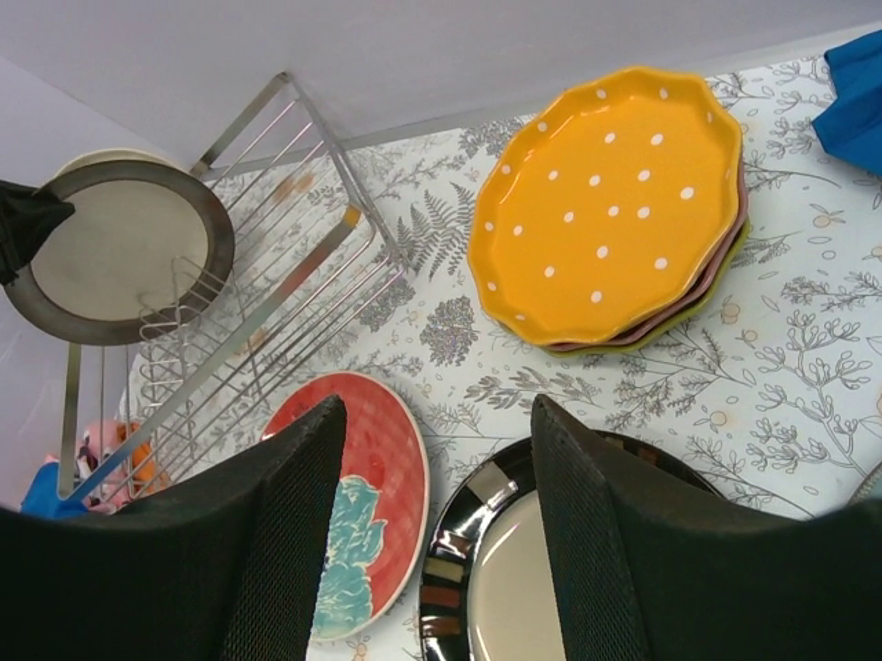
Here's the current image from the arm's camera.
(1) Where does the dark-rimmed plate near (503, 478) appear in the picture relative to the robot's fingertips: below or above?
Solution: In the picture, the dark-rimmed plate near (503, 478) is below the robot's fingertips.
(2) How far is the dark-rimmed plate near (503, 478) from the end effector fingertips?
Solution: 0.238 m away.
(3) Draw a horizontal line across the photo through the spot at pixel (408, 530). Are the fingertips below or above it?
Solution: In the photo, the fingertips are above the spot at pixel (408, 530).
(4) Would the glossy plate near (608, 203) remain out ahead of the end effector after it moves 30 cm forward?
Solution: No.
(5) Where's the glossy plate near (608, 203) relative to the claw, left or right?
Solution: Hmm, right.
